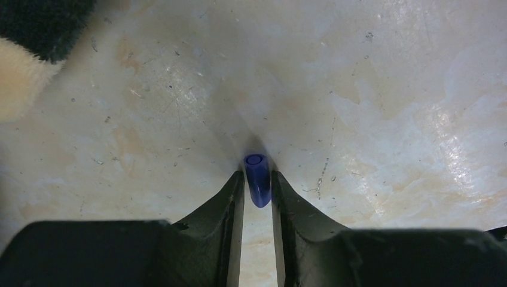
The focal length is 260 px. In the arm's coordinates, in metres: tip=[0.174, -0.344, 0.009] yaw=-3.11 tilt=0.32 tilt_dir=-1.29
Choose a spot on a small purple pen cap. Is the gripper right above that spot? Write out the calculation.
Small purple pen cap: pixel (256, 161)
Where the gripper would land: (257, 177)
Error right in the image: about -0.001 m
Error up in the image: about 0.014 m
Image right, in the arm's axes = (cos(yaw), sin(yaw)) = (cos(-3.11), sin(-3.11)) = (-1.000, -0.032)
Image up, in the arm's axes = (-sin(yaw), cos(yaw)) = (0.032, -1.000)
Move = error right * image right + error up * image up = -0.001 * (-1.000, -0.032) + 0.014 * (0.032, -1.000) = (0.001, -0.014) m
Goal = tip + move = (0.174, -0.344) + (0.001, -0.014) = (0.175, -0.358) m
Distance to move = sqrt(0.001^2 + (-0.014)^2) = 0.014 m
Lined up (within 0.02 m)? 0.014 < 0.02, so yes
